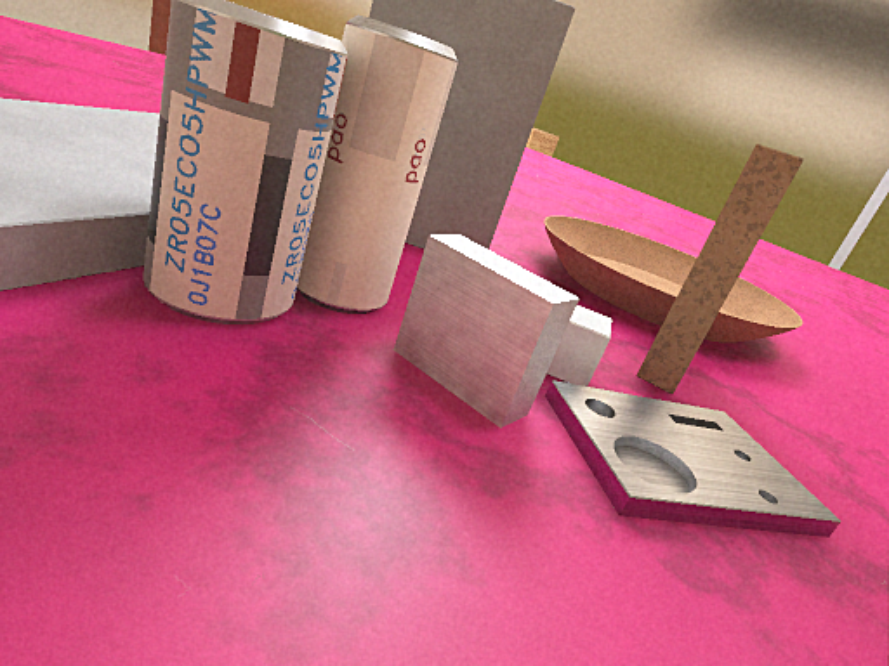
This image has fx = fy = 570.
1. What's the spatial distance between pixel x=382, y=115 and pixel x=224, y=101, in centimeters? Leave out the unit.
7.0
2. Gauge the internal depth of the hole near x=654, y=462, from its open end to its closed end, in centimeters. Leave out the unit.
0.5
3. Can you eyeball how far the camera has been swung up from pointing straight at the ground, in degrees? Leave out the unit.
67
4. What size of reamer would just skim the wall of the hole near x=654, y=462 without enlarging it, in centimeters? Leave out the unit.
3.6
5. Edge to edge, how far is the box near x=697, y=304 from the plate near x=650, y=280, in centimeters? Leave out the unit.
1.0
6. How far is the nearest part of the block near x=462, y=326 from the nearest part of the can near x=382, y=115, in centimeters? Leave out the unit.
3.1
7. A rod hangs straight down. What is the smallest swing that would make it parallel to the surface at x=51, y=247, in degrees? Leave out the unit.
0
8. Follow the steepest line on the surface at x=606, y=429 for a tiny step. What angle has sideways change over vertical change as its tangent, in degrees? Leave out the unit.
90
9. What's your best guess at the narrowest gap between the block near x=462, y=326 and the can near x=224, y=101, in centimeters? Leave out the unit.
5.2
